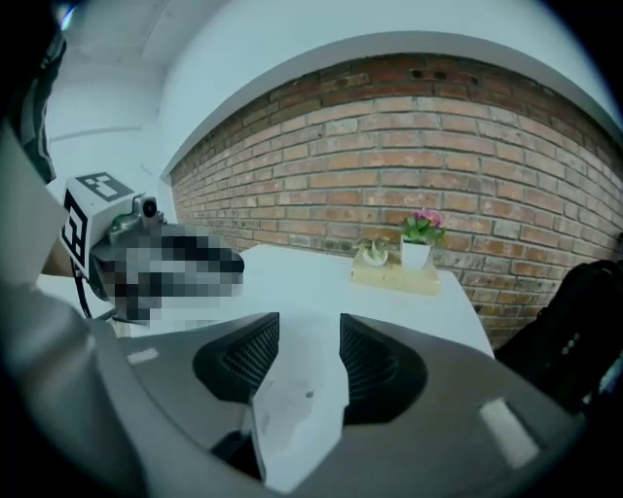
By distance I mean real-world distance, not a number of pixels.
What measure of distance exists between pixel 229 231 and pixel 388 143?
0.925 m

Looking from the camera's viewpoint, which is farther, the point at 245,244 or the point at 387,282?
the point at 245,244

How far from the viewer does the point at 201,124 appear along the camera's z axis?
0.526m

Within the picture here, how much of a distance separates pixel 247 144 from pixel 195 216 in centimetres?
91.4

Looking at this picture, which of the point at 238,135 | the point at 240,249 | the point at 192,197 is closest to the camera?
the point at 238,135

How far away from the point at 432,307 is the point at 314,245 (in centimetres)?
43.2

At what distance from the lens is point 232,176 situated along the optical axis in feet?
2.305

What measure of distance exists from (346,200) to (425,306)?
37.3 cm

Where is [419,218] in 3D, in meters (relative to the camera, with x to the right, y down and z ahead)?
(0.247, -0.058, 0.290)

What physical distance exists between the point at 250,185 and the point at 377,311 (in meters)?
0.713

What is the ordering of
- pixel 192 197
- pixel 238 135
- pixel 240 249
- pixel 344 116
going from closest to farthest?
pixel 344 116 < pixel 238 135 < pixel 240 249 < pixel 192 197

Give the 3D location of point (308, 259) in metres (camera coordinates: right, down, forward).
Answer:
(-0.011, 0.056, 0.527)

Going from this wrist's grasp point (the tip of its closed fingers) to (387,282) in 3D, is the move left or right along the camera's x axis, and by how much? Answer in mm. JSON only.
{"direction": "right", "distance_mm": 190}

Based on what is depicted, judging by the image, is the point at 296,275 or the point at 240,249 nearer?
the point at 296,275

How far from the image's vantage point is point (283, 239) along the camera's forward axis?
64.7 cm

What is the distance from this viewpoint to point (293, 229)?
0.604 m

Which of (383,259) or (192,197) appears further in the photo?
(192,197)

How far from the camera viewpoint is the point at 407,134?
12.46 inches

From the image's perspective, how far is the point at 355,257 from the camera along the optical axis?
41.6cm

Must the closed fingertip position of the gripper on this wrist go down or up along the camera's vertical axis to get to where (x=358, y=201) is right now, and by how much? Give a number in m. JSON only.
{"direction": "up", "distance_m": 0.187}

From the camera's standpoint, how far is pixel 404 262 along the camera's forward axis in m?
0.327

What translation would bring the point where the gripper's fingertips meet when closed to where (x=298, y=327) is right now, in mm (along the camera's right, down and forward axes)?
(-17, 101, 142)

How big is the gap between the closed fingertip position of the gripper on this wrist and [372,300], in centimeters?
25.0

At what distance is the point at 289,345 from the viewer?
0.696 feet

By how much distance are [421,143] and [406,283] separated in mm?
385

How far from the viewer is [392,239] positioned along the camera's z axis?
0.428 metres

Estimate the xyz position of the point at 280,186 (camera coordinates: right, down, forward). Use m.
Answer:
(-0.125, -0.236, 0.574)
